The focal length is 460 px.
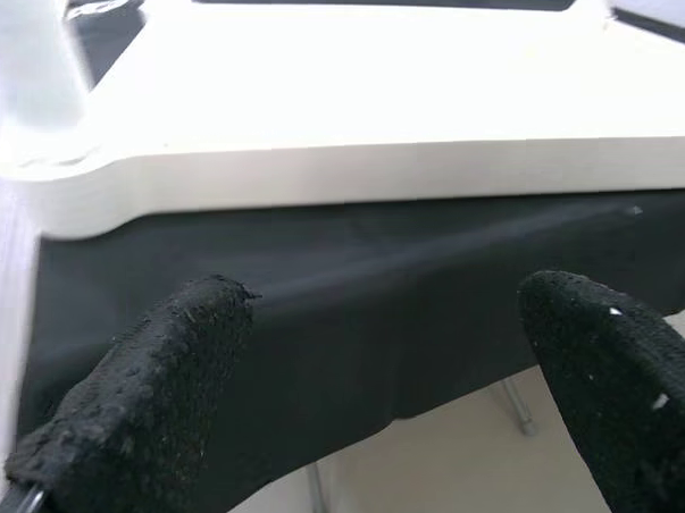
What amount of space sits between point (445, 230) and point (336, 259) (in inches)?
2.27

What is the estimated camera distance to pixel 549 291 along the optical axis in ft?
0.29

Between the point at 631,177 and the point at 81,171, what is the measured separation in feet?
0.84

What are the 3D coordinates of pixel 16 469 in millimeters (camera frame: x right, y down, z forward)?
(-36, 23, 51)

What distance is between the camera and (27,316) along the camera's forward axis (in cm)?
16.4

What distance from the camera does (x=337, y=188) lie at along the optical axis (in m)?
0.21

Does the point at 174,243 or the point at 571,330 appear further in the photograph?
the point at 174,243

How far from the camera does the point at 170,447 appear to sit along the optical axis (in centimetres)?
6.5

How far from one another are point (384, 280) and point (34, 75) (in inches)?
5.92

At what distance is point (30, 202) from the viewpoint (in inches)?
6.84

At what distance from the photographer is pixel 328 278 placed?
19.5 cm

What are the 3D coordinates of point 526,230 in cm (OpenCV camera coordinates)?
(8.8, -1.2, 22.0)

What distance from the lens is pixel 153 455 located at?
0.06m

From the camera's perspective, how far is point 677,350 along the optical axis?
64 mm

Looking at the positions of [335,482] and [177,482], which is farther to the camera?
[335,482]

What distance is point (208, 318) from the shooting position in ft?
0.26

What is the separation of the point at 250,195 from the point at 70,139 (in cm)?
7.2

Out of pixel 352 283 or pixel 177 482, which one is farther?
pixel 352 283

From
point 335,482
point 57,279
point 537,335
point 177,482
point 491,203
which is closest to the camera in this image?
point 177,482

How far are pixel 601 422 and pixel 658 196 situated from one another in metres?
0.22

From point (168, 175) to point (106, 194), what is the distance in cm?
2.5

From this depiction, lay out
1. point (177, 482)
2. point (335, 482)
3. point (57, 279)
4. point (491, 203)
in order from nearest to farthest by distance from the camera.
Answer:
point (177, 482), point (57, 279), point (491, 203), point (335, 482)

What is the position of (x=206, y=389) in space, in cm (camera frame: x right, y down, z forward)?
(-2.3, 2.2, 7.7)
